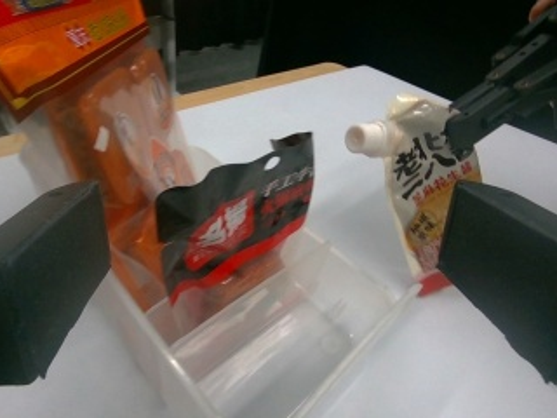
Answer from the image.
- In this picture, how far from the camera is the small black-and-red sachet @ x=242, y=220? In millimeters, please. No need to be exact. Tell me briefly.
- The depth is 183 millimeters.
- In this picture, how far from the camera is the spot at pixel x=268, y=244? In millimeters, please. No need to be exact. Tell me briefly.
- The depth is 211 millimeters.
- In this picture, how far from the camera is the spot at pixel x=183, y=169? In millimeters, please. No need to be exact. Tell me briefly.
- The depth is 276 millimeters.
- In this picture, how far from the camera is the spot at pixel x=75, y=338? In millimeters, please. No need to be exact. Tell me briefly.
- The depth is 235 millimeters.
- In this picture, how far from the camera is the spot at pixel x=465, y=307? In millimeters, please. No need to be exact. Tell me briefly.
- The depth is 310 millimeters.
